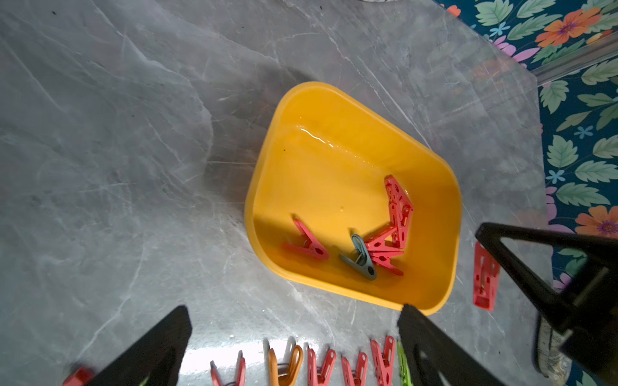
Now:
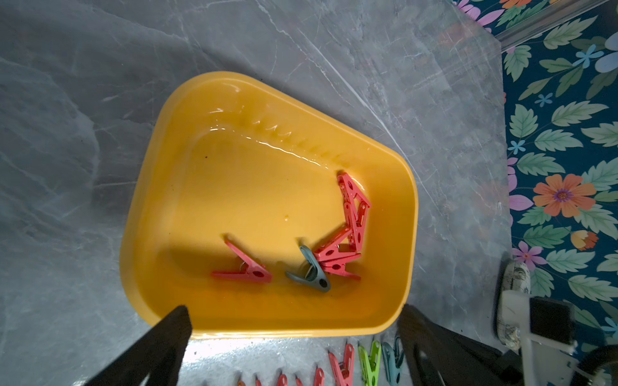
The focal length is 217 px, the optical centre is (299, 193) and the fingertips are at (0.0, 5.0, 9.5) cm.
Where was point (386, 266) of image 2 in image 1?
[427, 266]
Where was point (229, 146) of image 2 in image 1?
[301, 143]
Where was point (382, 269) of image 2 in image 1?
[424, 268]
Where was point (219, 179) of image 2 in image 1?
[292, 169]
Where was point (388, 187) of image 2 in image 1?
[433, 194]
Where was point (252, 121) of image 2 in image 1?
[323, 124]
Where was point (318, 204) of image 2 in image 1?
[368, 201]
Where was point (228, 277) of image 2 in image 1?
[295, 249]
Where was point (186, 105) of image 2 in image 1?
[291, 104]
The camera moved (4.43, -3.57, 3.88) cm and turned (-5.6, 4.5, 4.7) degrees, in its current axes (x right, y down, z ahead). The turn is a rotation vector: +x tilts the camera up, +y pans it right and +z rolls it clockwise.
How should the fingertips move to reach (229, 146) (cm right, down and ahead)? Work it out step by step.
Match in image 1: (301, 143)
Lens distortion: small
Without the rotation = (301, 143) rotated by (5.6, -4.5, -4.7) degrees = (279, 121)
Disparity in x = 279 - 229 = 50 px
Pixels from centre = 279 - 299 = -20 px
Depth = (focal length · move right - pixels from centre · move ahead) / disparity = (217 · 4.43 - (-20) · 3.88) / 50 = (961.31 - (-77.6)) / 50 = 1038.91 / 50 = 20.8 cm
Right of the camera ≈ -6.7 cm
Down from the camera ≈ -4.3 cm
From the fingertips = (right, down, depth) - fingertips = (-6.7, -4.3, 20.8) - (0.0, 5.0, 9.5) = (-6.7, -9.3, 11.3) cm
Between the fingers? no
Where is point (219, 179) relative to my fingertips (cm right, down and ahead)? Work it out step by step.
Match in image 1: (292, 169)
Lens distortion: small
Without the rotation = (292, 169) rotated by (5.6, -4.5, -4.7) degrees = (272, 148)
Disparity in x = 272 - 219 = 53 px
Pixels from centre = 272 - 299 = -27 px
Depth = (focal length · move right - pixels from centre · move ahead) / disparity = (217 · 4.43 - (-27) · 3.88) / 53 = (961.31 - (-104.76)) / 53 = 1066.07 / 53 = 20.1 cm
Right of the camera = (x - centre x) · depth / focal length = (219 - 299) · 20.1 / 217 = -7.4 cm
Down from the camera = (y - centre y) · depth / focal length = (179 - 193) · 20.1 / 217 = -1.3 cm
From the fingertips = (right, down, depth) - fingertips = (-7.4, -1.3, 20.1) - (0.0, 5.0, 9.5) = (-7.4, -6.3, 10.6) cm
Between the fingers? no
